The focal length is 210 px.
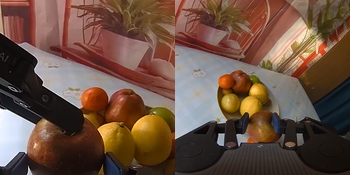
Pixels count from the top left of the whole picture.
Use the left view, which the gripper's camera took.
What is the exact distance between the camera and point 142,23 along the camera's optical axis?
1.632 ft

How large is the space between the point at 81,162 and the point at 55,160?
0.02m

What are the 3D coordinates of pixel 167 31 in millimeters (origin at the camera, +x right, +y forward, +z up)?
(192, 469, 137)

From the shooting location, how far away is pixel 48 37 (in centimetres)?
69.7

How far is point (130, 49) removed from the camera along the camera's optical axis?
1.789ft

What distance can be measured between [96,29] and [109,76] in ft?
0.55

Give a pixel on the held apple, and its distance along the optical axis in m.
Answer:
(65, 158), 0.116 m

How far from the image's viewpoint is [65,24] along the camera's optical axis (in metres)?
0.64

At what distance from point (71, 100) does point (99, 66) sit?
26.9 cm

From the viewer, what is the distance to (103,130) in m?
0.23

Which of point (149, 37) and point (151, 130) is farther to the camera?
point (149, 37)

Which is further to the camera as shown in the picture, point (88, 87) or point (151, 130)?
point (88, 87)

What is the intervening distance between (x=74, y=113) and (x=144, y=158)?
0.15 m

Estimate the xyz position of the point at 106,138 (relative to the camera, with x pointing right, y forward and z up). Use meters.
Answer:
(0.021, 0.220, -0.054)

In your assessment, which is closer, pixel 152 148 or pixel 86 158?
pixel 86 158

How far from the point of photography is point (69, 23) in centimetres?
62.9

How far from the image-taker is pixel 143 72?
549mm

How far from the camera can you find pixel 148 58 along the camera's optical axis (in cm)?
52.7
